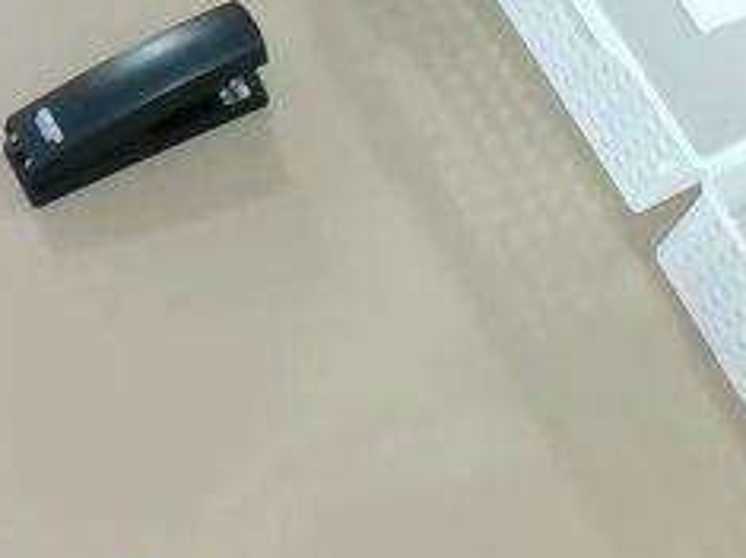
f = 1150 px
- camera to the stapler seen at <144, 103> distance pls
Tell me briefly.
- The range from the camera to the stapler seen at <144, 103> is 0.462 m.
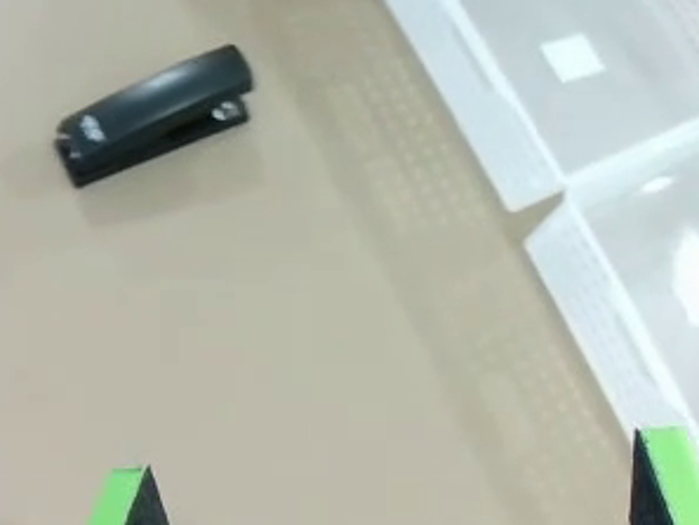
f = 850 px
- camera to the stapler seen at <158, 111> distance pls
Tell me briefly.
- The range from the camera to the stapler seen at <158, 111> is 0.468 m.
